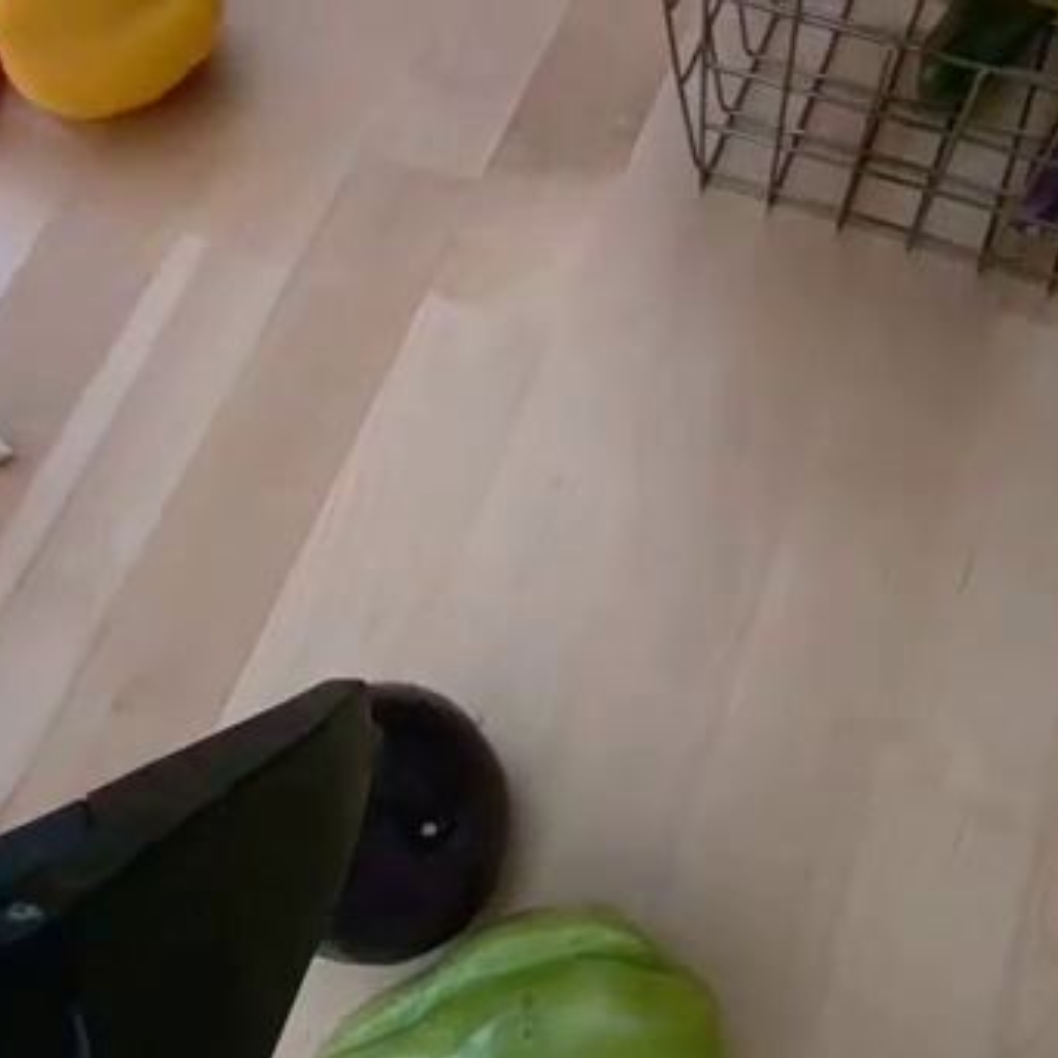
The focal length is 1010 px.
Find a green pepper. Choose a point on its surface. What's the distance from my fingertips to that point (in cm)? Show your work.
Where the fingertips would meet: at (708, 743), depth ~ 11.0 cm
Green pepper: at (515, 1016), depth ~ 21.8 cm
Ahead = object depth - fingertip depth = 21.8 - 11.0 = 10.8 cm
Right of the fingertips ~ -3.2 cm
Down from the fingertips ~ 7.9 cm
Straight-line distance = sqrt(ahead**2 + right**2 + down**2) = sqrt(10.8**2 + (-3.2)**2 + 7.9**2) = 13.8 cm
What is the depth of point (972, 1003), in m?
0.266
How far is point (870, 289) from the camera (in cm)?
33.8
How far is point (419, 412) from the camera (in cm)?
32.4
